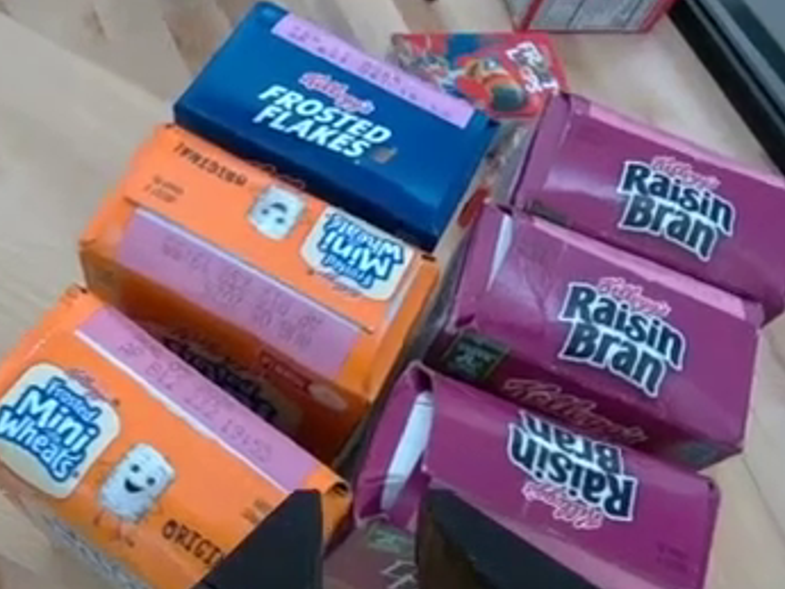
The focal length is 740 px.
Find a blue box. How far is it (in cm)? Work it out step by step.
Position in the image: (296, 101)
Opposite edges: (212, 57), (465, 187)
Size in the image = sqrt((465 - 212)^2 + (187 - 57)^2) = 284 px
Real size: about 7.0 cm
Depth = focal length * real size / size in the image = 740 * 7.0 / 284 = 18.2 cm
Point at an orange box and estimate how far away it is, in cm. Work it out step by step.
Position in the image: (281, 292)
Opposite edges: (120, 186), (394, 369)
Size in the image = sqrt((394 - 120)^2 + (369 - 186)^2) = 329 px
Real size: about 7.2 cm
Depth = focal length * real size / size in the image = 740 * 7.2 / 329 = 16.2 cm
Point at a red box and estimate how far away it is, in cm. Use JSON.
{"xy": [615, 17], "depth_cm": 57.6}
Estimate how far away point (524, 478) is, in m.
0.148
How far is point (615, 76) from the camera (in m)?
0.577
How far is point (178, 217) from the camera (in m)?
0.160
